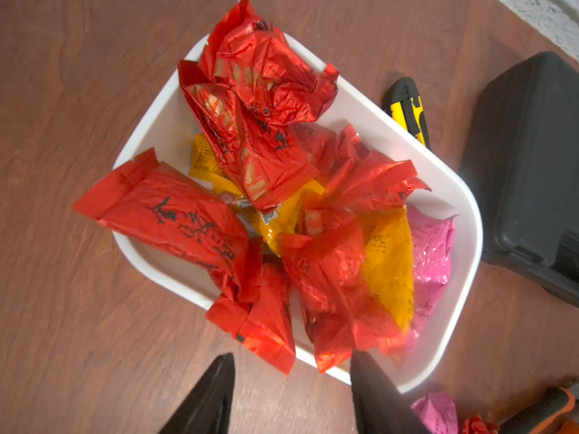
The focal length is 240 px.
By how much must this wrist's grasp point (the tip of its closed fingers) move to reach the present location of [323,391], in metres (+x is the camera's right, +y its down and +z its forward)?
(0.030, 0.102, 0.131)

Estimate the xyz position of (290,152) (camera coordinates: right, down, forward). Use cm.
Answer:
(0.0, -4.1, 16.4)

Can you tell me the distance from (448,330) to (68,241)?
297 mm

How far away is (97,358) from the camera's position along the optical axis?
187 mm

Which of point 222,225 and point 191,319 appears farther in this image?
point 191,319

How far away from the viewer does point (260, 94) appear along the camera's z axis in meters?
0.147

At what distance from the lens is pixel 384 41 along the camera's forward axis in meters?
0.266

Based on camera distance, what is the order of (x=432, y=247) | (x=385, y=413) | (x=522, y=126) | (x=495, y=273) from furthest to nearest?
(x=495, y=273) > (x=522, y=126) > (x=432, y=247) > (x=385, y=413)

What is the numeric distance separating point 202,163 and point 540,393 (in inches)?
17.73

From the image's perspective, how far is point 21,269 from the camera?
7.06 inches

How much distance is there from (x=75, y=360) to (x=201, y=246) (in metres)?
0.158

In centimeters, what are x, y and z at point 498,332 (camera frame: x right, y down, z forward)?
(24.6, 12.7, 27.5)

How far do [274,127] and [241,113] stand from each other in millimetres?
23

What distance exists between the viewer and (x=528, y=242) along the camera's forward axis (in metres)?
0.207

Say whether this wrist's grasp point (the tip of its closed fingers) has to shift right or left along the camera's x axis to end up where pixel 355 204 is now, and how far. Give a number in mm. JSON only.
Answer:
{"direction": "right", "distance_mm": 44}

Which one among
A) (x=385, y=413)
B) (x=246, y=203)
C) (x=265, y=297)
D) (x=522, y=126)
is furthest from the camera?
(x=522, y=126)

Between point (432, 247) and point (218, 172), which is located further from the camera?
point (432, 247)

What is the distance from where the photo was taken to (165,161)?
0.163 metres

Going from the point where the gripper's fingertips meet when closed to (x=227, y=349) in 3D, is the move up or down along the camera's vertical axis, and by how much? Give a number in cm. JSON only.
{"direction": "down", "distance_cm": 5.5}

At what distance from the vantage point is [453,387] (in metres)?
0.256

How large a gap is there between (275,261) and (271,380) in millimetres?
120

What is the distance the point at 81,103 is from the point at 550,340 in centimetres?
54.8

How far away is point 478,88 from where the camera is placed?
293mm

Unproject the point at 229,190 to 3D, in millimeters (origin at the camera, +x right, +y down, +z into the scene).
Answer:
(-40, -16, 163)

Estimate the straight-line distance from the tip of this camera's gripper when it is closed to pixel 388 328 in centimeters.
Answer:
6.9

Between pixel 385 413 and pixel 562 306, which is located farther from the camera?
pixel 562 306

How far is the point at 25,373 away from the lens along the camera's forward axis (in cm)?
17.7
